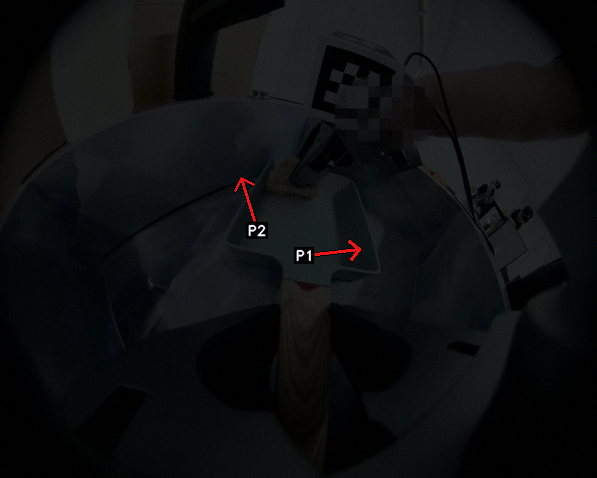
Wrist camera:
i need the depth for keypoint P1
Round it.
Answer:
approximately 18 centimeters
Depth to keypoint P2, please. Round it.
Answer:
approximately 23 centimeters
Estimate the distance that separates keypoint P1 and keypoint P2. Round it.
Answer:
approximately 22 centimeters
